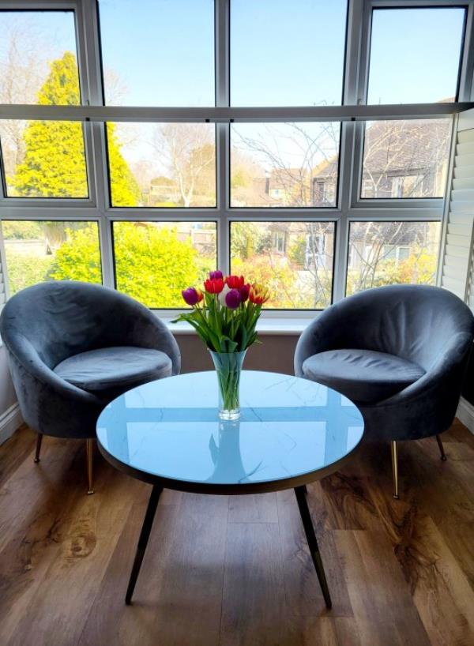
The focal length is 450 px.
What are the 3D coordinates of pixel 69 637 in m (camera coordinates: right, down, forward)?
(-0.47, 0.87, 1.24)

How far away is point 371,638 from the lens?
1.24 m

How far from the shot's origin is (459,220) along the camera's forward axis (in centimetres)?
251

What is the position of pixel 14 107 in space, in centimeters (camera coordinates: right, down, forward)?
(-126, -123, 254)

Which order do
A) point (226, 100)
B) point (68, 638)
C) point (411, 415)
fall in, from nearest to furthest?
point (68, 638) < point (411, 415) < point (226, 100)

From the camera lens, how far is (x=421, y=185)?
2.76 m

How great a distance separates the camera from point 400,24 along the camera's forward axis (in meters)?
2.59

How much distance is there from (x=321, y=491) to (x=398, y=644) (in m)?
0.73

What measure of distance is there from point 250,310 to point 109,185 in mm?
1811

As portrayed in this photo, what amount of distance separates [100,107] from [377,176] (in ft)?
5.56

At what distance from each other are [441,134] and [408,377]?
1.66 meters

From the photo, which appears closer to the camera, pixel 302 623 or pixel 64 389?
pixel 302 623

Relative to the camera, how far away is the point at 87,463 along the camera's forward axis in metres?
2.03

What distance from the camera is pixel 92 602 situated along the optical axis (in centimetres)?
136

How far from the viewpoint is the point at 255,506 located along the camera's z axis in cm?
182

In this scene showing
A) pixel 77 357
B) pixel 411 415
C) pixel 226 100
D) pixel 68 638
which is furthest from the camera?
pixel 226 100

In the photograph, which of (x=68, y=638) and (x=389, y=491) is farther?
(x=389, y=491)

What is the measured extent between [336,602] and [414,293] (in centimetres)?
153

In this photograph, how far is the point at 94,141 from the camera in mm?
2709

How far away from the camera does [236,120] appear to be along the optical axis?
8.60 feet

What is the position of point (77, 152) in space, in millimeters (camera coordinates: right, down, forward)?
(-987, -1050, 2762)

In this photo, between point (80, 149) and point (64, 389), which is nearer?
point (64, 389)

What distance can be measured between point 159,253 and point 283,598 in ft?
6.88
